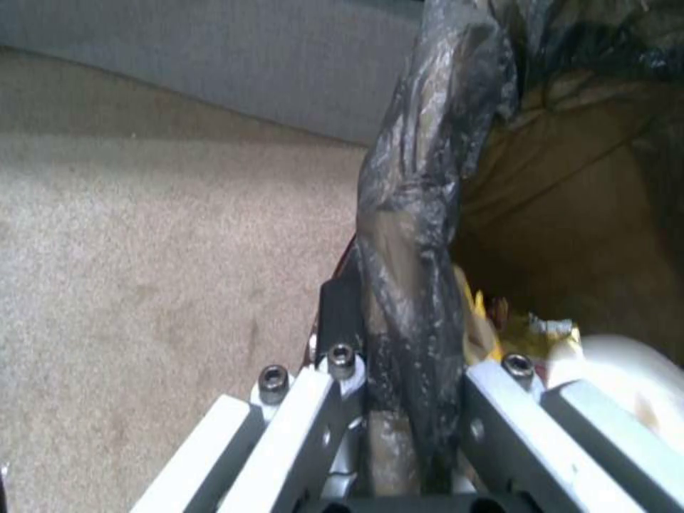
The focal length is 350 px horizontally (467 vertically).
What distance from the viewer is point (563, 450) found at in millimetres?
68

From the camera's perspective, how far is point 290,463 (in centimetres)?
7.1

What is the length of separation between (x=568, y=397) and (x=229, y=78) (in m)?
0.540

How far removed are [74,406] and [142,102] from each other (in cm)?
34.5

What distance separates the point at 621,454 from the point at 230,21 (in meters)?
0.515

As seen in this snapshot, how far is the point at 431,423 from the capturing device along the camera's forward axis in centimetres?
9.1

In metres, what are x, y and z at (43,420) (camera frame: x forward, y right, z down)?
(0.343, -0.297, 0.119)

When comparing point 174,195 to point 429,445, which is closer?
point 429,445

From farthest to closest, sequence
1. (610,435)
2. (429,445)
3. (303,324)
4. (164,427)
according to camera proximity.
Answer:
(303,324) > (164,427) > (429,445) > (610,435)

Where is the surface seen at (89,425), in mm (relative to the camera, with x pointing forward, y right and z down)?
(350, -256, 124)

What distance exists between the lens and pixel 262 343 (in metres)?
0.420

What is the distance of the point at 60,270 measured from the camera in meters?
0.404

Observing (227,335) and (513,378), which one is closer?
(513,378)

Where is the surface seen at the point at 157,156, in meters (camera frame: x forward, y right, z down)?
(0.496, -0.263, -0.115)

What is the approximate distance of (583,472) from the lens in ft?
0.209

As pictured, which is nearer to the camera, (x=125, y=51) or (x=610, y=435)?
(x=610, y=435)

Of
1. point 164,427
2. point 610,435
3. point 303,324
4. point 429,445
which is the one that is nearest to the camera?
point 610,435

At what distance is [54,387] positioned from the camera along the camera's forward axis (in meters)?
0.356

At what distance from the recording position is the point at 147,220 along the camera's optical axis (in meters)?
0.452

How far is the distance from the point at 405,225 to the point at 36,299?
463mm

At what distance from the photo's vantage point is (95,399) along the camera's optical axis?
14.17 inches

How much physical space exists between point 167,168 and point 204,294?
0.537ft

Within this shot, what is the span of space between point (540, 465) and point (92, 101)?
2.085 ft
